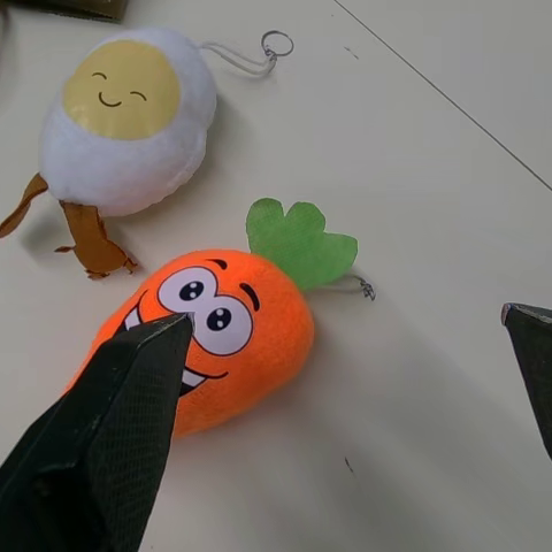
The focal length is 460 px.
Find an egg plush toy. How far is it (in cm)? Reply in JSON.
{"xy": [127, 121], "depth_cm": 18.4}
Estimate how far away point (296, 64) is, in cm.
26.1
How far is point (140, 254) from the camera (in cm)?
21.0
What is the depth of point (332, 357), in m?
0.198
